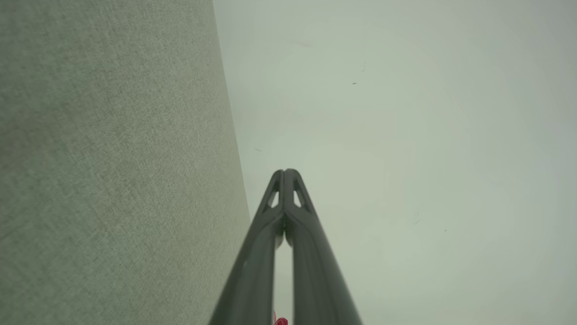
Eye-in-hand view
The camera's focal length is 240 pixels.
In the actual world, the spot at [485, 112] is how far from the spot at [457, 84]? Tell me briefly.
Measured point to point, the spot at [485, 112] and the spot at [457, 84] are 0.085 metres apart.
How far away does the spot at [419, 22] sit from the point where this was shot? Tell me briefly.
Measured from the camera, the spot at [419, 22] is 0.428 metres away.
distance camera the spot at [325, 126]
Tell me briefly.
The distance from the camera to the spot at [325, 126] is 0.511 metres.
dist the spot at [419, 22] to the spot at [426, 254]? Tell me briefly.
As the crow flies, the spot at [419, 22] to the spot at [426, 254] is 0.554 metres.
